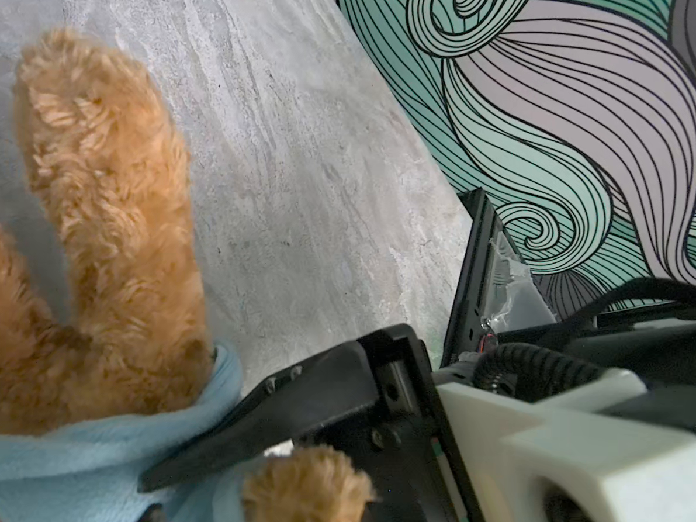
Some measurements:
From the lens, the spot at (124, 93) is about 123 mm away.
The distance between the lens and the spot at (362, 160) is 440 mm.
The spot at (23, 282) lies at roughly 125 mm from the camera.
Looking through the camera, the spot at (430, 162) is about 570 mm away.
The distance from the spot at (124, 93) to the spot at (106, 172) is 25 mm.
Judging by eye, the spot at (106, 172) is 122 mm from the camera.
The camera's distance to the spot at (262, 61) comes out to 361 mm.
